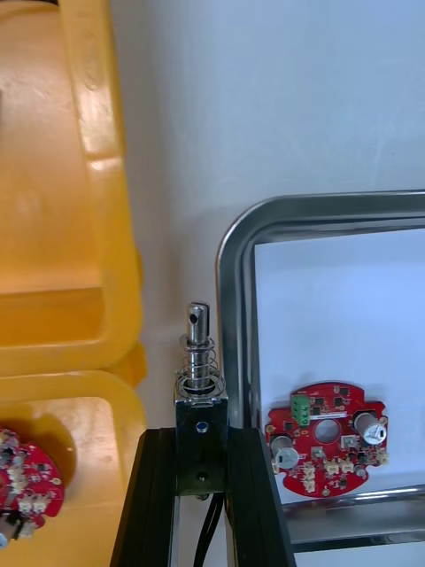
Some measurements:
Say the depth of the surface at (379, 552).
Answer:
The camera is 30.1 centimeters from the surface at (379, 552).
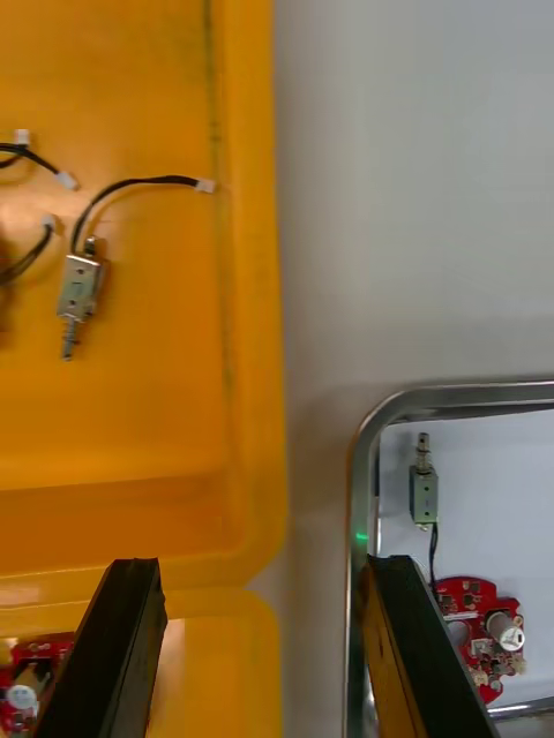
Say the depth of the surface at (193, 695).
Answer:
The camera is 27.6 centimeters from the surface at (193, 695).
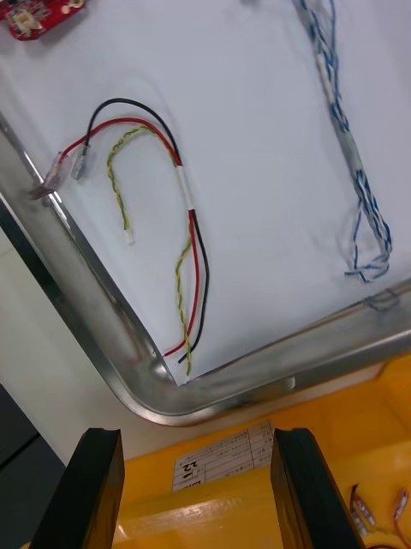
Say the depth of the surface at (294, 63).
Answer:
The camera is 16.2 centimeters from the surface at (294, 63).
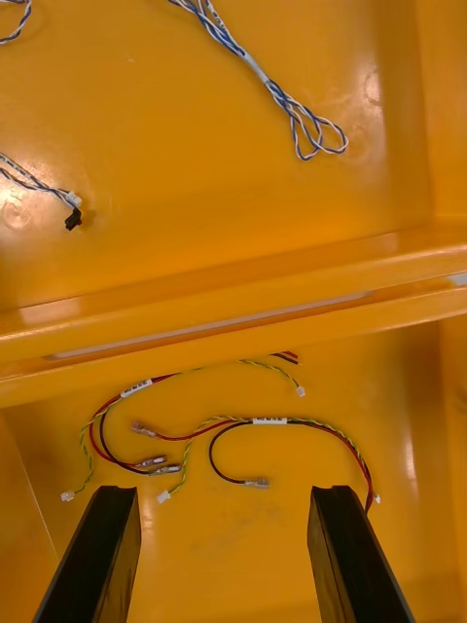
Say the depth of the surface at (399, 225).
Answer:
The camera is 23.5 centimeters from the surface at (399, 225).
